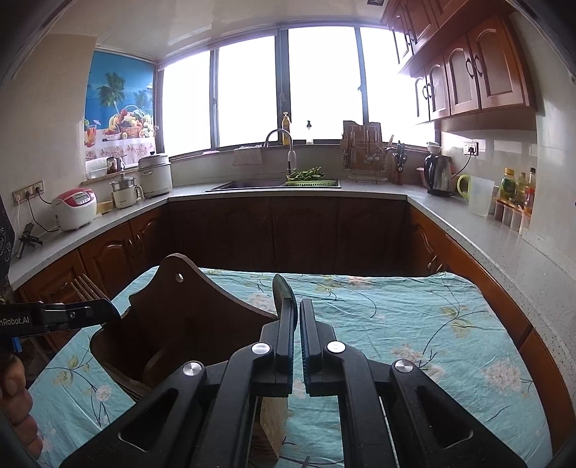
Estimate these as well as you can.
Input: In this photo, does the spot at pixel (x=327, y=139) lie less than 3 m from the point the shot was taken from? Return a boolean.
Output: true
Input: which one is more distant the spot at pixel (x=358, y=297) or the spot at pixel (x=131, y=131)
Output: Measured from the camera, the farther of the spot at pixel (x=358, y=297) and the spot at pixel (x=131, y=131) is the spot at pixel (x=131, y=131).
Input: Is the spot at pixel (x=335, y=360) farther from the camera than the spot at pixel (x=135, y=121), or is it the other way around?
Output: Of the pair the spot at pixel (x=335, y=360) and the spot at pixel (x=135, y=121), the one farther out is the spot at pixel (x=135, y=121).
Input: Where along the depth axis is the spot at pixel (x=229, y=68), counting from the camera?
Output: The range from the camera to the spot at pixel (x=229, y=68) is 1.48 m.
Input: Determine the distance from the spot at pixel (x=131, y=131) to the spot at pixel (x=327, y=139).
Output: As the crow flies, the spot at pixel (x=131, y=131) to the spot at pixel (x=327, y=139) is 1.75 m.
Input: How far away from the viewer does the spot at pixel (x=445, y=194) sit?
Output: The distance between the lens and the spot at pixel (x=445, y=194) is 1.01 m.
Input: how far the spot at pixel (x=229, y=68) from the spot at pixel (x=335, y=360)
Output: As the crow flies, the spot at pixel (x=229, y=68) to the spot at pixel (x=335, y=360) is 2.26 m.
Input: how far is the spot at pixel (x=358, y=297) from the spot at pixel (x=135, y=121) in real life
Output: The segment joining the spot at pixel (x=135, y=121) and the spot at pixel (x=358, y=297) has a length of 2.27 m.
